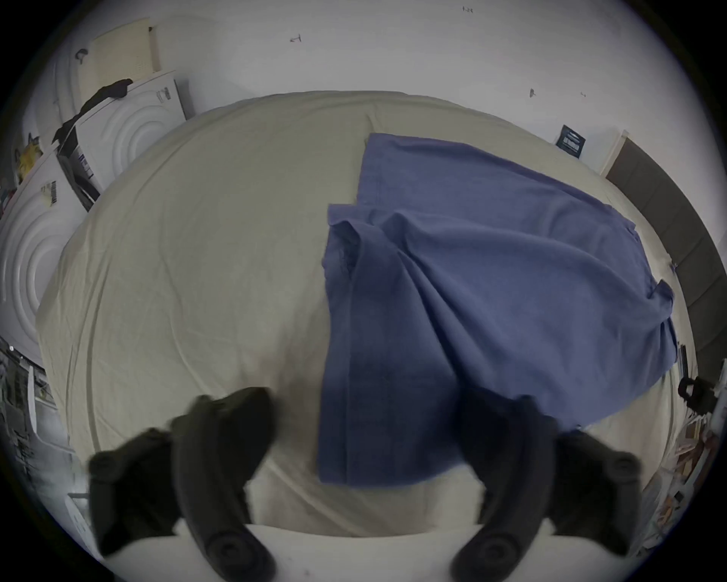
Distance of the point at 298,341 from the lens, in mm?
118 mm
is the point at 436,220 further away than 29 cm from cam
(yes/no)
no
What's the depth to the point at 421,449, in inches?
4.3 in
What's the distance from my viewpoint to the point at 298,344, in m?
0.117 m
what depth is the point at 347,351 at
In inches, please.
4.8 in
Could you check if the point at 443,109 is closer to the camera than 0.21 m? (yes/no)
no
